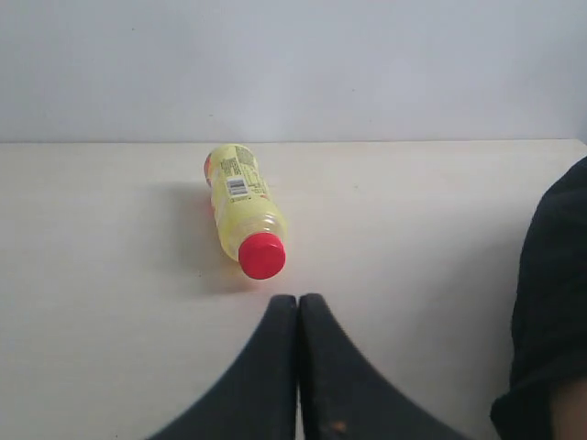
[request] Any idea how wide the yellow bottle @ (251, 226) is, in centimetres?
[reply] 5.7
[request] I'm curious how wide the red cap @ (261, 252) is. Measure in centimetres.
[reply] 3.8
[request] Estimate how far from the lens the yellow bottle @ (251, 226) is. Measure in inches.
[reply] 15.2
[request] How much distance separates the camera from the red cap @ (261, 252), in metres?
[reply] 0.372
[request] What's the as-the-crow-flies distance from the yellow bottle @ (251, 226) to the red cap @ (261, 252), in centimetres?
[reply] 2.7
